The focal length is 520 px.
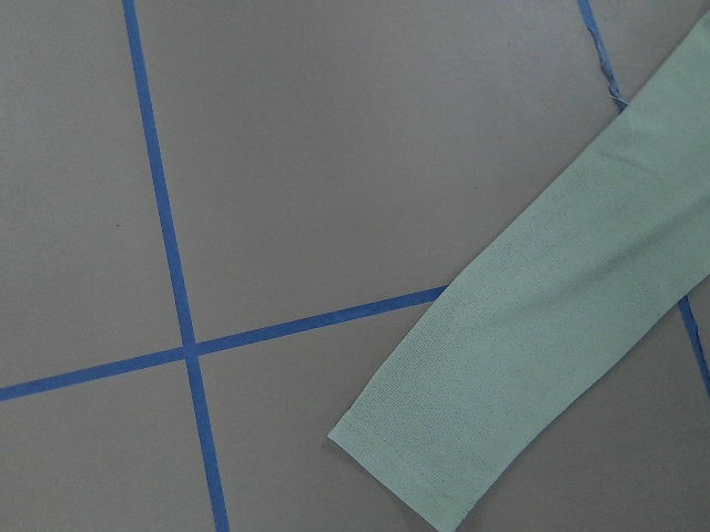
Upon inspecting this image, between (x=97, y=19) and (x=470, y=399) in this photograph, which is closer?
(x=470, y=399)

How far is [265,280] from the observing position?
418 mm

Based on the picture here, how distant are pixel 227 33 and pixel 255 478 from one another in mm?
373

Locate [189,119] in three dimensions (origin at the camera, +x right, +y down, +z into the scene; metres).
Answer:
(-0.141, -0.127, 0.438)

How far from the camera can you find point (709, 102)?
1.501 feet

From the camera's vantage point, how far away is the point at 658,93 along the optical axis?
45.7 cm

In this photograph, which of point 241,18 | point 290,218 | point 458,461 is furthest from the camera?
point 241,18

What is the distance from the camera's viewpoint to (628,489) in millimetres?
401

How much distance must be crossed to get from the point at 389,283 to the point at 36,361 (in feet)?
0.935

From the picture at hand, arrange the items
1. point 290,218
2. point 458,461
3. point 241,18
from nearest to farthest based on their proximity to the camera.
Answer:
1. point 458,461
2. point 290,218
3. point 241,18

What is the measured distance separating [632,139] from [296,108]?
11.54 inches

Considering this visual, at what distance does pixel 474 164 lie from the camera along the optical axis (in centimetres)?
44.0

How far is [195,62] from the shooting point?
0.447 meters

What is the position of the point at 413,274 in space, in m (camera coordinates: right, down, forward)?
(0.047, 0.004, 0.423)

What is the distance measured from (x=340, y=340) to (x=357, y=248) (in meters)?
0.077

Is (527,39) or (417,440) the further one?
(527,39)

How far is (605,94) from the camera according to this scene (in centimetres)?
45.5

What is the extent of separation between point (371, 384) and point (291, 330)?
7.6cm

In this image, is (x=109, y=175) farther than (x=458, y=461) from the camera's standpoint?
Yes

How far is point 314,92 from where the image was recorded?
0.446m

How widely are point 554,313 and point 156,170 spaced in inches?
13.71

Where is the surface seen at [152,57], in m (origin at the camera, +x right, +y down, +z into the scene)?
(-0.176, -0.184, 0.446)

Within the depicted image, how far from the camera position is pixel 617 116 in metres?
0.452
